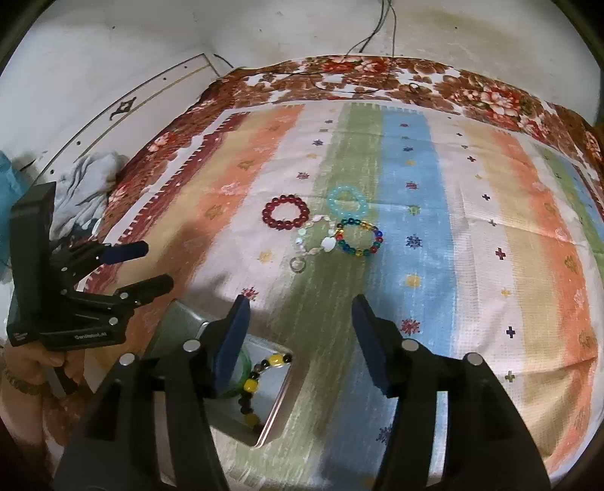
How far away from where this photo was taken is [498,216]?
276 mm

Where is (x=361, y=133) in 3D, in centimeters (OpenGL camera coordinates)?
(13.3, 24.9, -46.5)

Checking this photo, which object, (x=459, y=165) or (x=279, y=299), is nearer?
(x=279, y=299)

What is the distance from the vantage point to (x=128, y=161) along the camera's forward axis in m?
0.65

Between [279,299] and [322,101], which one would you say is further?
[322,101]

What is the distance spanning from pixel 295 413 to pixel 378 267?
0.19 meters

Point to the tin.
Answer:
[279,393]

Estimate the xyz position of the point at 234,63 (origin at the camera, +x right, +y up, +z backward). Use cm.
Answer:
(-36.8, 98.2, -93.5)

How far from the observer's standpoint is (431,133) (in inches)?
17.15

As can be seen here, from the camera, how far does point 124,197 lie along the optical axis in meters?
0.48

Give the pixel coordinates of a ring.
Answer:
[297,263]

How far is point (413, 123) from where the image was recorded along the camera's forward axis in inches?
18.58

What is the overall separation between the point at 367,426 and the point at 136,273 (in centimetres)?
40.7

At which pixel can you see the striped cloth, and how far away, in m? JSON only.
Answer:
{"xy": [471, 226], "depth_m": 0.278}

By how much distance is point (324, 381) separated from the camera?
204mm

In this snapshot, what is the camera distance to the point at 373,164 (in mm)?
394

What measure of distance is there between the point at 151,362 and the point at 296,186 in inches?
13.99

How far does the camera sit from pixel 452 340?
7.80 inches

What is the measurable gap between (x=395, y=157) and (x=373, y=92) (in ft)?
1.31

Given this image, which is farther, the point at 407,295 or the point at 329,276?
the point at 329,276
